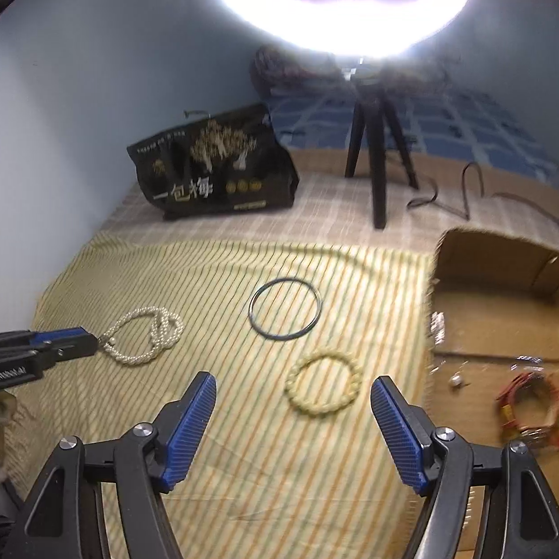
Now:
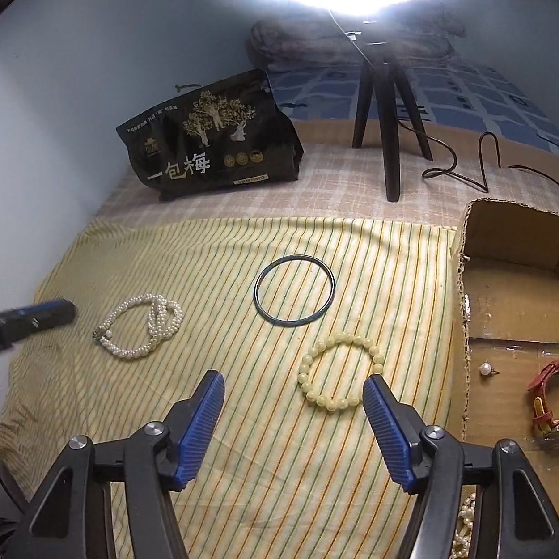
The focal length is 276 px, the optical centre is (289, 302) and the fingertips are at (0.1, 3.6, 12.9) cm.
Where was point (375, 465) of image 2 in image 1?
[353, 464]
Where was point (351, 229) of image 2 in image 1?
[338, 255]
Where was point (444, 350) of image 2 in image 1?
[418, 363]
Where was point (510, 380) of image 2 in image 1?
[480, 391]
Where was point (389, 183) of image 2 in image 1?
[376, 212]
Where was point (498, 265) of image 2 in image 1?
[472, 287]
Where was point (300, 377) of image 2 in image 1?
[287, 384]
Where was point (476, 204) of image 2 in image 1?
[450, 233]
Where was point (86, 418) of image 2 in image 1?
[86, 418]
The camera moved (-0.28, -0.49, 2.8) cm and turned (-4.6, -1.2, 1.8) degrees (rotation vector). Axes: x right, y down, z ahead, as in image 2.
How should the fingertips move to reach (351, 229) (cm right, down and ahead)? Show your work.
Match in image 1: (338, 255)
Lens distortion: small
With the camera's turn undone = (338, 255) rotated by (4.6, 1.2, -1.8) degrees = (343, 230)
Shift in x = 343 - 351 = -8 px, too small to triangulate
Estimated depth ≈ 24.8 cm
Right of the camera ≈ 5.8 cm
Down from the camera ≈ -6.9 cm
Offset = (right, down, depth) - fingertips = (5.8, -6.9, 24.8) - (0.1, 3.6, 12.9) = (5.7, -10.5, 11.9) cm
Between the fingers? no
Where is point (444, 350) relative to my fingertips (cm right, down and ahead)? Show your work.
Match in image 1: (418, 363)
Lens distortion: too large to triangulate
Estimated depth ≈ 17.7 cm
Right of the camera ≈ 11.3 cm
Down from the camera ≈ 3.5 cm
Offset = (right, down, depth) - fingertips = (11.3, 3.5, 17.7) - (0.1, 3.6, 12.9) = (11.2, -0.1, 4.8) cm
Between the fingers? no
